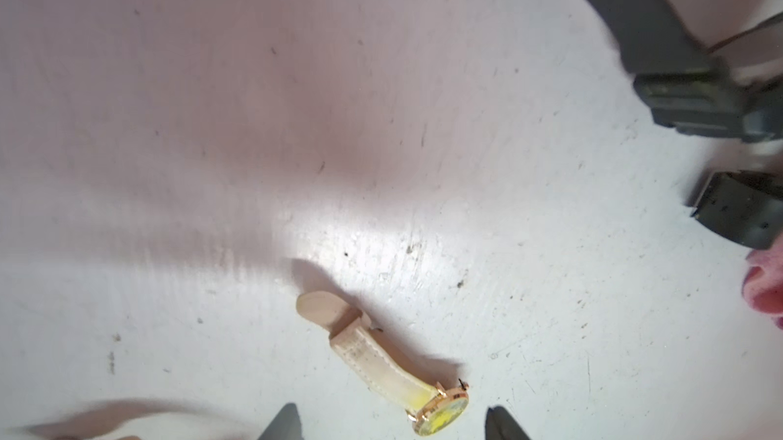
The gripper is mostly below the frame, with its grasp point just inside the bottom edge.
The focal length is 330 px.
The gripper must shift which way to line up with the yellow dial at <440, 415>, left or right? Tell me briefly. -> Should be right.
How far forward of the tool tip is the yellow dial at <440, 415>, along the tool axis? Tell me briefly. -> The yellow dial at <440, 415> is 47 millimetres ahead.
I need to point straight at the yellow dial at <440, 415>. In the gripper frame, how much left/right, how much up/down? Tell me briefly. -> It's 25 millimetres right and 60 millimetres down.
